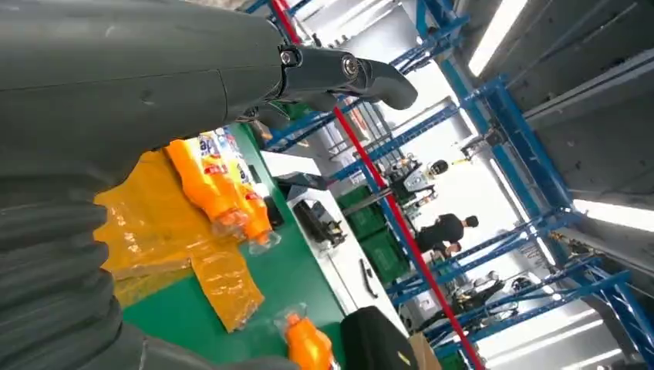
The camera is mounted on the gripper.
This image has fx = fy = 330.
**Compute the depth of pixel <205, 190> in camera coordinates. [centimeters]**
51.1

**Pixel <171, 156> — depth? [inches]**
20.5

